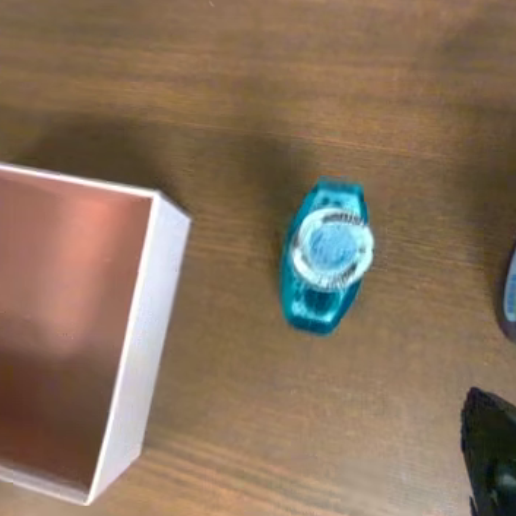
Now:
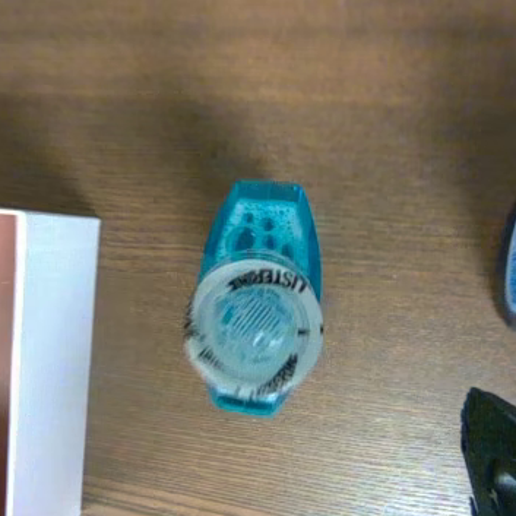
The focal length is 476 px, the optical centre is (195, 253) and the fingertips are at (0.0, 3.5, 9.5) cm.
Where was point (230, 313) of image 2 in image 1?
[320, 237]
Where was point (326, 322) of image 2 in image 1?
[360, 317]
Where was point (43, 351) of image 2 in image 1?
[150, 303]
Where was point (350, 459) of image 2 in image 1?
[369, 433]
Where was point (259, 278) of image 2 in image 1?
[339, 218]
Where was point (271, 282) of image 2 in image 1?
[346, 221]
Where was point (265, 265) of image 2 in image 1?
[343, 211]
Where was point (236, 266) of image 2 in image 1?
[325, 211]
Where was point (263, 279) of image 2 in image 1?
[342, 219]
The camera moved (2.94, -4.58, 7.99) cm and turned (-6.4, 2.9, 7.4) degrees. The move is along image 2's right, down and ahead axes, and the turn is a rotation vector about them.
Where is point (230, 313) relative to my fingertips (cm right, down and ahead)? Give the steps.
Same point in image 1: (320, 237)
Lens distortion: small
Corrected for the turn = (320, 237) rotated by (6.4, -2.9, -7.4) degrees = (289, 169)
Parallax in y = 169 - 313 = -144 px
Pixels from centre = 169 - 253 = -84 px
Depth = (focal length * move down - pixels from centre * move ahead) / parallax = (476 * (-4.58) - (-84) * 7.99) / (-144) = (-2180.08 - (-671.16)) / (-144) = -1508.92 / (-144) = 10.5 cm
Right of the camera = (x - centre x) * depth / focal length = (230 - 195) * 10.5 / 476 = 0.8 cm
Down from the camera = (y - centre y) * depth / focal length = (313 - 253) * 10.5 / 476 = 1.3 cm
Offset = (right, down, depth) - fingertips = (0.8, 1.3, 10.5) - (0.0, 3.5, 9.5) = (0.8, -2.2, 1.0) cm
Between the fingers? no
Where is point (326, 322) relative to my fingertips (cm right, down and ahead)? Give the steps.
Same point in image 1: (360, 317)
Lens distortion: small
Corrected for the turn = (360, 317) rotated by (6.4, -2.9, -7.4) degrees = (336, 243)
Parallax in y = 243 - 322 = -79 px
Pixels from centre = 243 - 253 = -10 px
Depth = (focal length * move down - pixels from centre * move ahead) / parallax = (476 * (-4.58) - (-10) * 7.99) / (-79) = (-2180.08 - (-79.9)) / (-79) = -2100.18 / (-79) = 26.6 cm
Right of the camera = (x - centre x) * depth / focal length = (326 - 195) * 26.6 / 476 = 7.3 cm
Down from the camera = (y - centre y) * depth / focal length = (322 - 253) * 26.6 / 476 = 3.9 cm
Offset = (right, down, depth) - fingertips = (7.3, 3.9, 26.6) - (0.0, 3.5, 9.5) = (7.3, 0.4, 17.1) cm
Between the fingers? no
